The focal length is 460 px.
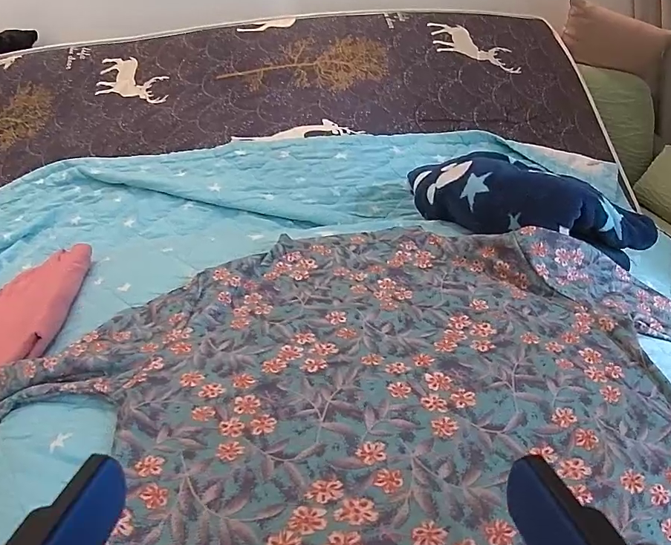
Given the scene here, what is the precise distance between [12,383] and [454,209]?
563mm

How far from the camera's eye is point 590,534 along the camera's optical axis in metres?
0.068

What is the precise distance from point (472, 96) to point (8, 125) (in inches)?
47.95

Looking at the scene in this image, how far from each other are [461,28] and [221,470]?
131.4 cm

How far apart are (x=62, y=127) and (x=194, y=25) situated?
1.572 feet

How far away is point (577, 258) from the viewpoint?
1.388 ft

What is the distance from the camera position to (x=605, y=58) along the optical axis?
113.4cm

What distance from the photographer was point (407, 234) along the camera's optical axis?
1.801 ft

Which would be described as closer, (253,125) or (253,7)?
(253,125)

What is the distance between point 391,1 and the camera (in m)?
1.202

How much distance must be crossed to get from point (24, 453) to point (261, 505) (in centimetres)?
21.5

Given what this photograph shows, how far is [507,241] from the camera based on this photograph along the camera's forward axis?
1.512 feet

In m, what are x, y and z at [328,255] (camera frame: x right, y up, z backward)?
(-0.008, 0.019, -0.514)

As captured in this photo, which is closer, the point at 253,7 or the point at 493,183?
the point at 493,183

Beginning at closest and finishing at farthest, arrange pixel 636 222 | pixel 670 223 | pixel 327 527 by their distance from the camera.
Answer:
pixel 327 527 → pixel 636 222 → pixel 670 223

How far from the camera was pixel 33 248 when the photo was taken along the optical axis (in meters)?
0.747

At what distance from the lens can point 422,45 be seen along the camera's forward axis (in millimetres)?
1128

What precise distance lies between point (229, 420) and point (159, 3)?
4.282 feet

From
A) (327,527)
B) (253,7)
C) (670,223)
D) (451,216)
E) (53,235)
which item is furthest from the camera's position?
(253,7)

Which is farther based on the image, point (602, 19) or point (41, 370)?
point (602, 19)

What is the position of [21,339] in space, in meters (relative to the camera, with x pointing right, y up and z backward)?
(-0.352, -0.065, -0.422)

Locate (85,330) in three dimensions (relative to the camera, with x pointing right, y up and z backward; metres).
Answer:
(-0.267, -0.055, -0.434)

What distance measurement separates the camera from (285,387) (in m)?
0.315
